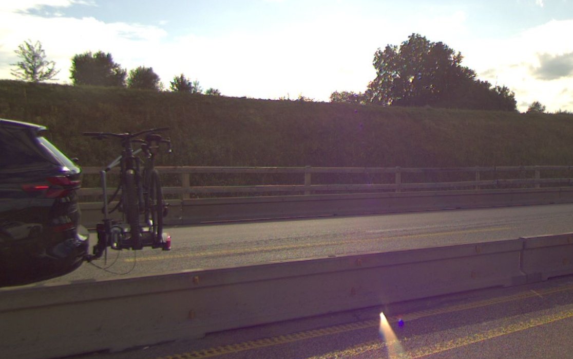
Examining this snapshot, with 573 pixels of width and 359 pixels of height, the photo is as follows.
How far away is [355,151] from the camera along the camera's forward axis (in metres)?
51.8

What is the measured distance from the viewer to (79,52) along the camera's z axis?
63203 mm

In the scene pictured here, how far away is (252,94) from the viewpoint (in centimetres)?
5644

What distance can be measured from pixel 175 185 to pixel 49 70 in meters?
63.1

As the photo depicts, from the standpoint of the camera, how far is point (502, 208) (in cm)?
1280

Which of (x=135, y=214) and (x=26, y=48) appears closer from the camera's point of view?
(x=135, y=214)

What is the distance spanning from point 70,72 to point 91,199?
5920cm

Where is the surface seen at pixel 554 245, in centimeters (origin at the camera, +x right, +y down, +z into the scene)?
(333, 80, 590)

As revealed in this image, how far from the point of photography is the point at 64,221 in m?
4.76

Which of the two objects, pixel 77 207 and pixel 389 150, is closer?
pixel 77 207

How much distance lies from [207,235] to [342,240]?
348 cm

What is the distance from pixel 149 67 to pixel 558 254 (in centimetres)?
6230

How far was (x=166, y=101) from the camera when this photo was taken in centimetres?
5068

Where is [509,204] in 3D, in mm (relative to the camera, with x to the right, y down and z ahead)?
(6473, 731, 13956)

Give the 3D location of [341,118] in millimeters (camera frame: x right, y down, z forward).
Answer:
(6267, -6618, 56966)

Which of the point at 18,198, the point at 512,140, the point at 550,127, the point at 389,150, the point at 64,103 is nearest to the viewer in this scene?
the point at 18,198

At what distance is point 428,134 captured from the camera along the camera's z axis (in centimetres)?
5941

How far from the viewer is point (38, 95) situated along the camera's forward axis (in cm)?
4651

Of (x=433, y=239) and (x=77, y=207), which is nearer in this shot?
(x=77, y=207)

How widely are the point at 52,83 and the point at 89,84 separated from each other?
294 centimetres

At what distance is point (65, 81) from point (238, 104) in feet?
51.2

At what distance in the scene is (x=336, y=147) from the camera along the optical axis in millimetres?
51281

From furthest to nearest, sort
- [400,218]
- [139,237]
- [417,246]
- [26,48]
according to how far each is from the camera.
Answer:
[26,48]
[400,218]
[417,246]
[139,237]
